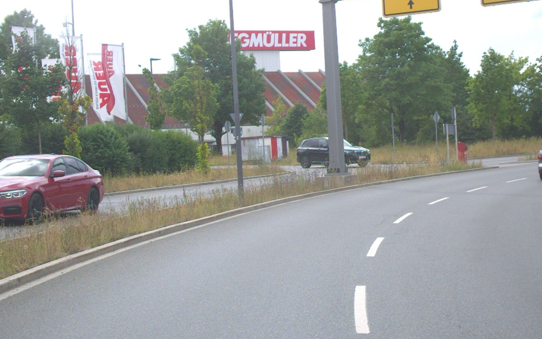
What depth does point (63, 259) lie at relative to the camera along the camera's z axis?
13216 millimetres

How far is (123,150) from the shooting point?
47395 millimetres

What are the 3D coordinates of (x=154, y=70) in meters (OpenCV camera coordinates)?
(-6.62, -5.56, 57.57)

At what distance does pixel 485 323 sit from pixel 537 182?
92.5ft

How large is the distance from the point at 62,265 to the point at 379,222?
9140mm

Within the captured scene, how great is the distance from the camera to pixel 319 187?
30.3 metres

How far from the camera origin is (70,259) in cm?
1345

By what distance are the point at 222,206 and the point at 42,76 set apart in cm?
2242

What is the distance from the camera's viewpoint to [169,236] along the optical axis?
57.4ft

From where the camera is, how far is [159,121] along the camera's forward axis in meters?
58.1

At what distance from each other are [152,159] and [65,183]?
27784mm

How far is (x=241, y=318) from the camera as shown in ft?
30.2

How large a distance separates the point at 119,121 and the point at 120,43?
6.09 meters

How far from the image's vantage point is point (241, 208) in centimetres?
2343

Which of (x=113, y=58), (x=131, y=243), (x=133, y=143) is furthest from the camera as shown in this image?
(x=113, y=58)

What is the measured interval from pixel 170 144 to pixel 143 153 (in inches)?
97.6

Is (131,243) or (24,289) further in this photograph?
(131,243)

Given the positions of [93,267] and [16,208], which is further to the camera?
[16,208]

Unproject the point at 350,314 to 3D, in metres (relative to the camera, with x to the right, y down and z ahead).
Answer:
(0.74, 1.34, 9.48)

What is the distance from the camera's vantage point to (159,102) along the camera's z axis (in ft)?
190

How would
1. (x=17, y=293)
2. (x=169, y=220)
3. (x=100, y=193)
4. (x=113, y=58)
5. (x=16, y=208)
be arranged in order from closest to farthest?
(x=17, y=293) < (x=169, y=220) < (x=16, y=208) < (x=100, y=193) < (x=113, y=58)

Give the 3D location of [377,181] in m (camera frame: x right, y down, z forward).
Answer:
(3.68, 0.41, 35.21)
